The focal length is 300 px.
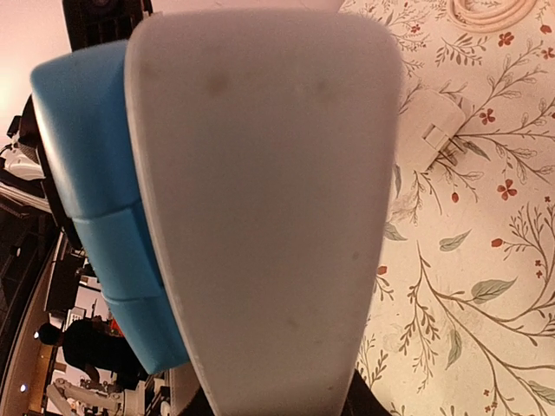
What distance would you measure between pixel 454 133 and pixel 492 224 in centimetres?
7.7

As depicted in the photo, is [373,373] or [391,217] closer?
[373,373]

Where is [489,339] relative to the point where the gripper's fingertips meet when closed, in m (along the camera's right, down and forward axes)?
(0.125, 0.028, 0.041)

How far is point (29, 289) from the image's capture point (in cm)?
301.2

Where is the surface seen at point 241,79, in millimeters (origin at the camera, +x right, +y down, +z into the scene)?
(-4, -15, 33)

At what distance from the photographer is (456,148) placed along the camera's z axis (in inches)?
7.89

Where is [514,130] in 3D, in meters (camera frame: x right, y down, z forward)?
(0.165, -0.053, 0.157)

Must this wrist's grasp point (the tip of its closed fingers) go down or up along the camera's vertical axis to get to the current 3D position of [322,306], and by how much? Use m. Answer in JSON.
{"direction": "up", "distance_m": 0.036}

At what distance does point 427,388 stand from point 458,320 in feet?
0.168

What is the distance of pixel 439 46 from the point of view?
0.237m

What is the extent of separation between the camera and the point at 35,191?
33.1cm

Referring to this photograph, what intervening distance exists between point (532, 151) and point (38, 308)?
4629 mm

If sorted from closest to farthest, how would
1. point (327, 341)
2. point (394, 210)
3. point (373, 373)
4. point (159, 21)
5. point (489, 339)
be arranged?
1. point (159, 21)
2. point (327, 341)
3. point (489, 339)
4. point (373, 373)
5. point (394, 210)

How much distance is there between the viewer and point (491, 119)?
17.6 centimetres

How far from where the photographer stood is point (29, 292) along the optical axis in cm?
300.3

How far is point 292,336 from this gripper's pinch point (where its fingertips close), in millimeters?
53

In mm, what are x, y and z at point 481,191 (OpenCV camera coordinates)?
(140, -10, 172)

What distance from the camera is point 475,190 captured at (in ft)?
0.581

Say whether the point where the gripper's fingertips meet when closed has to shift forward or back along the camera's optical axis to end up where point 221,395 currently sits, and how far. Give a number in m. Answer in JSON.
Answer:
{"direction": "back", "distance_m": 0.038}

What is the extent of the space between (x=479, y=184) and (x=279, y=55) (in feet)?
0.658

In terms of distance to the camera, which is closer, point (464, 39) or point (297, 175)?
point (297, 175)

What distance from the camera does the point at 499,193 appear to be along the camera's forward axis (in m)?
0.160

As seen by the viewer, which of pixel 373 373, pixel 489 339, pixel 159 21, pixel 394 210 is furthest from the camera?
pixel 394 210

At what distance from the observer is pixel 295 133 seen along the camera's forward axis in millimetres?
35

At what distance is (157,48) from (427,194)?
0.227 metres

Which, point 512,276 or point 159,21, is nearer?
point 159,21

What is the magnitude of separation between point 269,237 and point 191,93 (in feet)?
0.070
